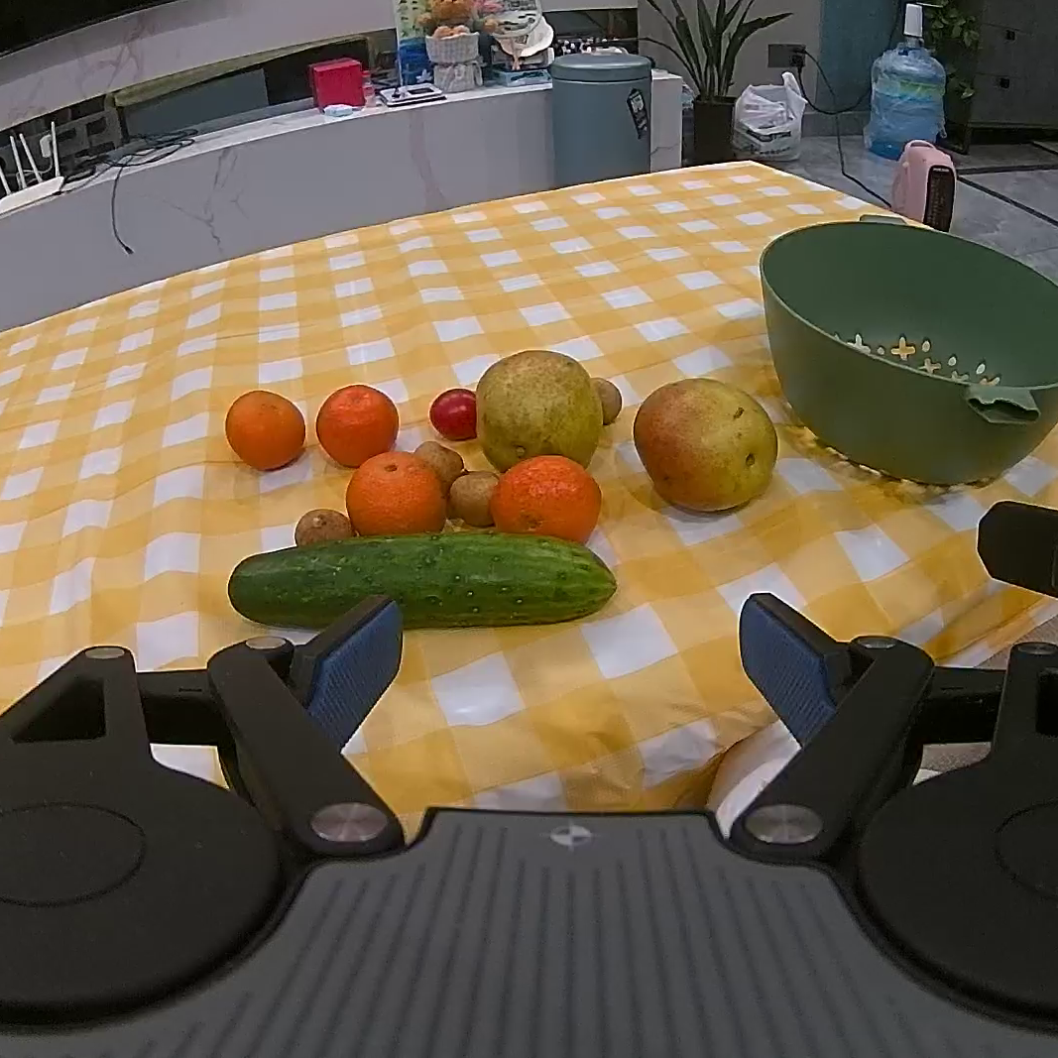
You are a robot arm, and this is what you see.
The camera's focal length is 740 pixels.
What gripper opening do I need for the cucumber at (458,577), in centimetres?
3.6 centimetres
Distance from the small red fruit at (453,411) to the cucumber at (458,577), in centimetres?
13.6 centimetres
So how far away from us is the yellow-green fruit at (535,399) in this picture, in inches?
13.3 inches
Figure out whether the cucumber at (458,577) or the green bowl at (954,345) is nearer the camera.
The cucumber
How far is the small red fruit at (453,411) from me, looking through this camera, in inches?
15.6 inches
